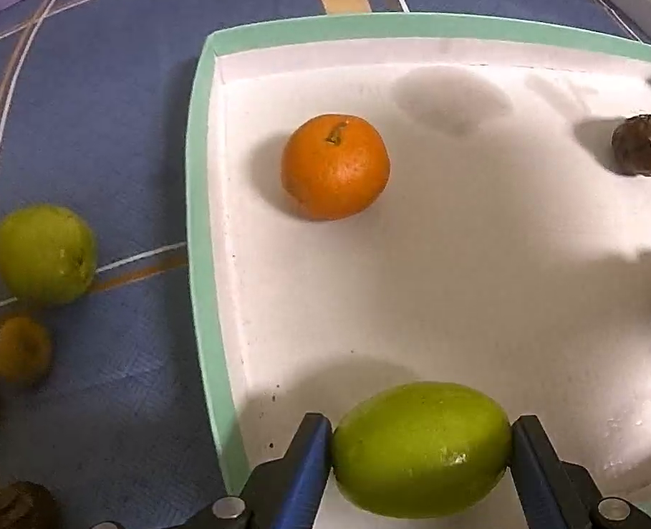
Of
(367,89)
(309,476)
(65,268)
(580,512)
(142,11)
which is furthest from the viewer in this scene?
(142,11)

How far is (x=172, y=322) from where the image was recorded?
0.148 metres

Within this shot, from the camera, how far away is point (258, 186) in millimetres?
168

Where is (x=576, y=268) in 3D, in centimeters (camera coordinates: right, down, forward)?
(10.0, 0.0, 15.6)

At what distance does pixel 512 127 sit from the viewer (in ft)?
0.612

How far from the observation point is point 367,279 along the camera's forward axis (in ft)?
0.501

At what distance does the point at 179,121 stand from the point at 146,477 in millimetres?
145

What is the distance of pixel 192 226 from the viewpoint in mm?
131

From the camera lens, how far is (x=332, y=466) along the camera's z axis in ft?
0.356

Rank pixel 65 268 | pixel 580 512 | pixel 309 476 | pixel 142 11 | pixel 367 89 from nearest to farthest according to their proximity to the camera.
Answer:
pixel 580 512
pixel 309 476
pixel 65 268
pixel 367 89
pixel 142 11

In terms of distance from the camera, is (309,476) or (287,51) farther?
(287,51)

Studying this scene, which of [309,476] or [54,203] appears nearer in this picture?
[309,476]

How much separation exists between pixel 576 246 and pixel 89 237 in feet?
0.621

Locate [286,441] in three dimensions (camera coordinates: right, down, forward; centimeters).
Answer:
(-1.4, 5.5, 13.0)

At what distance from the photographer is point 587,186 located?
0.174 meters

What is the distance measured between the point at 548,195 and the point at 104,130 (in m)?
0.205

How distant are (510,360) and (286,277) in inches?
3.30

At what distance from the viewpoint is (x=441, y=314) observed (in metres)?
0.148

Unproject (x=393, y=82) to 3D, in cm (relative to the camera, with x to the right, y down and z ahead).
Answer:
(2.9, -8.7, 19.5)

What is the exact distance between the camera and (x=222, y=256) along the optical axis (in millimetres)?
150

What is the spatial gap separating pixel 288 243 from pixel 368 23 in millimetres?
110

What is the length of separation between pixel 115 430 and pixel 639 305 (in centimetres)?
21.0

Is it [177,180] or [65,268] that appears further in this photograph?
[177,180]
